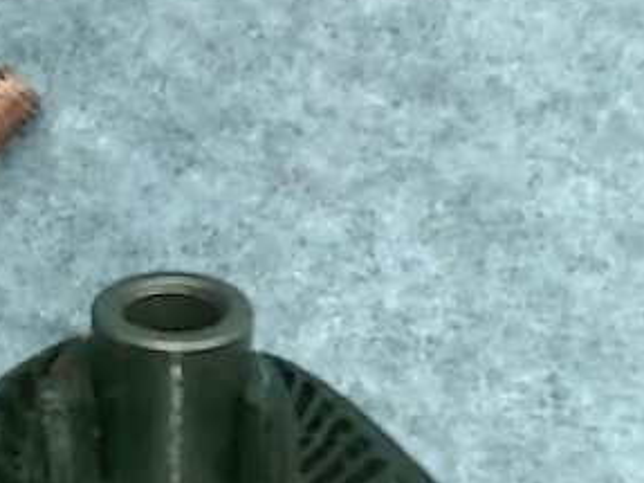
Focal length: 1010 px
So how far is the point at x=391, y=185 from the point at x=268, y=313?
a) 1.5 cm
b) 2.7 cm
b
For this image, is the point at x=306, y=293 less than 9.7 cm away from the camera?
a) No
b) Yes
a
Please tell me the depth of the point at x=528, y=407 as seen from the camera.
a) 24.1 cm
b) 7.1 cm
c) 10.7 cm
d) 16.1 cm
d
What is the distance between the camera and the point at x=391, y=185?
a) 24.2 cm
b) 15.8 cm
b
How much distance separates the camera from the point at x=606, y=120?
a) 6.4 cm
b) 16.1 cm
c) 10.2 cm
b
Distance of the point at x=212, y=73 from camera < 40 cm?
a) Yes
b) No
a
